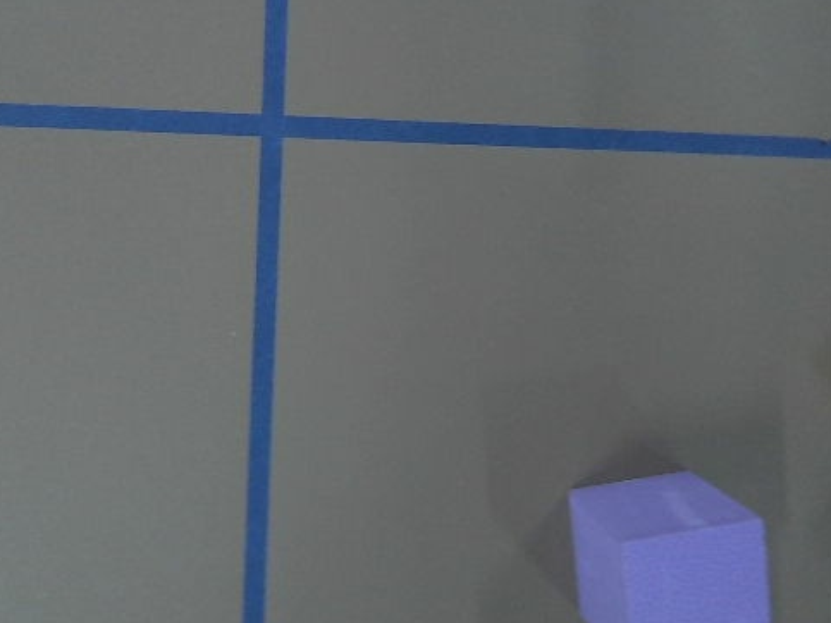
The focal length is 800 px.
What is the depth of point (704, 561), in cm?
32.1
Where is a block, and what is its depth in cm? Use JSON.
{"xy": [670, 549], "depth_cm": 32.0}
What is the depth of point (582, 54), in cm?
37.5
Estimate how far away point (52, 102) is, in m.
0.349
